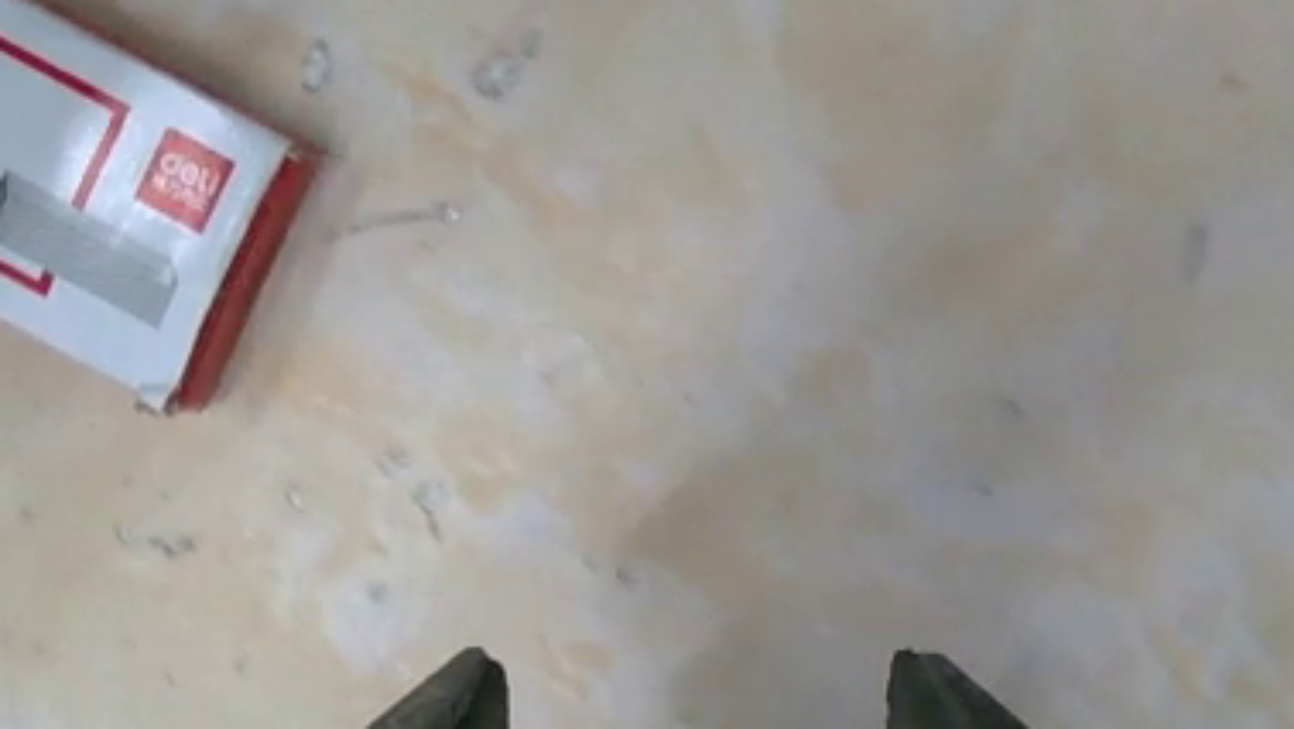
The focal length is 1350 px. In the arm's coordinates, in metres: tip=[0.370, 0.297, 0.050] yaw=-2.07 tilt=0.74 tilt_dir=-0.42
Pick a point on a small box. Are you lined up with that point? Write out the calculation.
Small box: at (5, 155)
Spot straight below the gripper: (726, 610)
Offset right in the image ≈ -0.092 m
Offset up in the image ≈ 0.058 m
Image right, in the arm's axes = (cos(yaw), sin(yaw)) = (cos(-2.07), sin(-2.07)) = (-0.479, -0.878)
Image up, in the arm's axes = (-sin(yaw), cos(yaw)) = (0.878, -0.479)
Move = offset right × image right + offset up × image up = -0.092 × (-0.479, -0.878) + 0.058 × (0.878, -0.479) = (0.095, 0.053) m
Goal = tip + move = (0.370, 0.297) + (0.095, 0.053) = (0.465, 0.350) m
Distance to move = √(0.095² + 0.053²) = 0.109 m
Lined up (within 0.02 m)? 0.109 ≥ 0.02, so no
